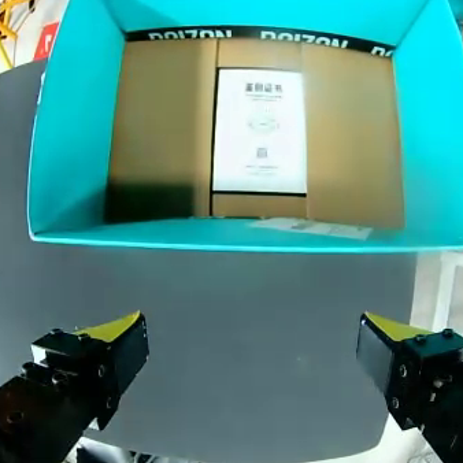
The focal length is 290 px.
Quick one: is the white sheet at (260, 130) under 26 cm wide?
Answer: Yes.
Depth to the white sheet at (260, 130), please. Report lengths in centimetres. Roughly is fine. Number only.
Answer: 35
